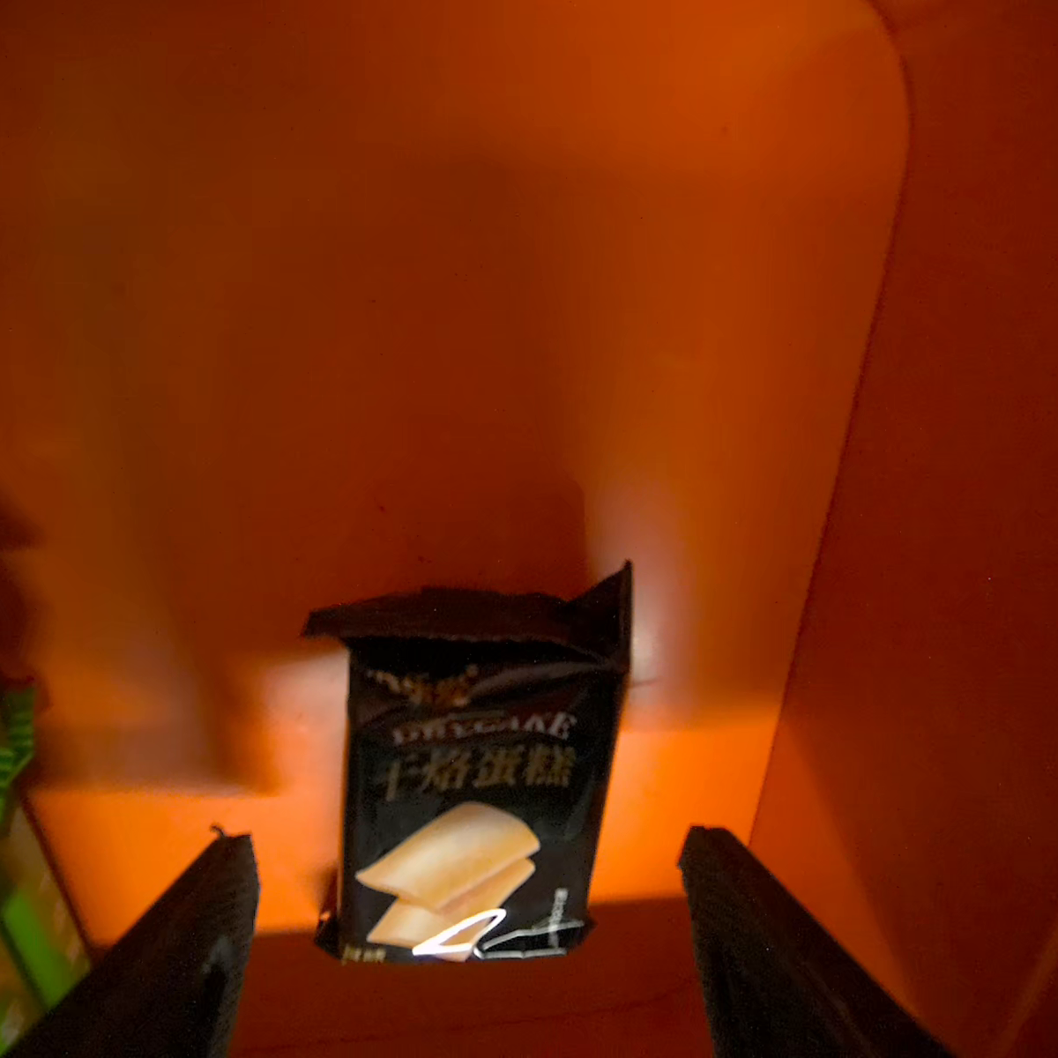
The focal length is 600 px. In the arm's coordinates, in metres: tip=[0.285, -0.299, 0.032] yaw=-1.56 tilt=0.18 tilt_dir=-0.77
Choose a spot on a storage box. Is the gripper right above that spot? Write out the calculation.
Storage box: pixel (1005, 459)
Where the gripper would land: (471, 849)
Error right in the picture ≈ 0.063 m
Error up in the picture ≈ 0.062 m
Picture right, in the arm's axes = (cos(yaw), sin(yaw)) = (cos(-1.56), sin(-1.56)) = (0.011, -1.000)
Picture up, in the arm's axes = (-sin(yaw), cos(yaw)) = (1.000, 0.011)
Move = error right · picture right + error up · picture up = 0.063 · (0.011, -1.000) + 0.062 · (1.000, 0.011) = (0.063, -0.062) m
Goal = tip + move = (0.285, -0.299) + (0.063, -0.062) = (0.348, -0.361) m
Distance to move = √(0.063² + (-0.062)²) = 0.088 m
Lined up (within 0.02 m)? 0.088 ≥ 0.02, so no
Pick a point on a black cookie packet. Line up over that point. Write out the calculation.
Black cookie packet: pixel (470, 787)
Where the gripper would land: (471, 849)
Error right in the picture ≈ 0.000 m
Error up in the picture ≈ 0.012 m
Picture right, in the arm's axes = (cos(yaw), sin(yaw)) = (cos(-1.56), sin(-1.56)) = (0.011, -1.000)
Picture up, in the arm's axes = (-sin(yaw), cos(yaw)) = (1.000, 0.011)
Move = error right · picture right + error up · picture up = 0.000 · (0.011, -1.000) + 0.012 · (1.000, 0.011) = (0.012, 0.000) m
Goal = tip + move = (0.285, -0.299) + (0.012, 0.000) = (0.297, -0.299) m
Distance to move = √(0.012² + 0.000²) = 0.012 m
Already lined up (within 0.02 m)? 0.012 < 0.02, so yes
